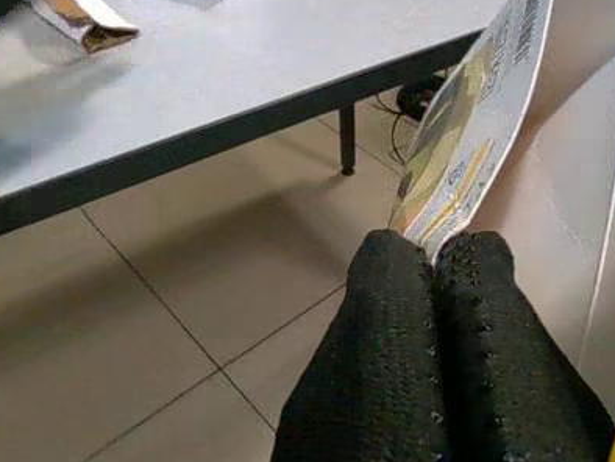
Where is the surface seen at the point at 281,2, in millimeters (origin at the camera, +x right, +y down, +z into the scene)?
(-13, -121, 332)

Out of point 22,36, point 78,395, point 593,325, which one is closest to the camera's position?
point 593,325

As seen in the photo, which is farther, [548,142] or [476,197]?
[548,142]

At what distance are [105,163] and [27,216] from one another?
0.032m

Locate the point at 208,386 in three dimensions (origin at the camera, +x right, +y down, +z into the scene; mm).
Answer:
(-144, 230, 967)

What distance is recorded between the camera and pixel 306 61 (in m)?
0.288

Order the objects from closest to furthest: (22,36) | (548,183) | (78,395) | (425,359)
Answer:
(425,359)
(548,183)
(22,36)
(78,395)

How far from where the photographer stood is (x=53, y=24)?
318 millimetres

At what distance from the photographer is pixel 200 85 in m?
0.277

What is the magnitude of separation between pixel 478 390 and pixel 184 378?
3.141ft

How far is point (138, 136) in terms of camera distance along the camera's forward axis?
0.252 metres

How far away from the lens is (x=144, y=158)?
25.0 centimetres

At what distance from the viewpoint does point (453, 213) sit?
0.332 ft

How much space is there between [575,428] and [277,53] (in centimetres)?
25.9

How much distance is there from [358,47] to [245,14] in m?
0.065

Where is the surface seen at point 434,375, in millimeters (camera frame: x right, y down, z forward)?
(13, 15, 64)

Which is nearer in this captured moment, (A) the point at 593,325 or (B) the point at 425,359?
(B) the point at 425,359

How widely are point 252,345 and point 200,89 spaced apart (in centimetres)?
77.4

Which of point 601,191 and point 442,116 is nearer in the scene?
point 601,191

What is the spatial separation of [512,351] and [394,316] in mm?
13

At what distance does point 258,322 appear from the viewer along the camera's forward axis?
1.039 metres

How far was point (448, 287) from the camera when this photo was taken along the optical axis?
79 millimetres

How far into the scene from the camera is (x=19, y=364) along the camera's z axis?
101.1 centimetres
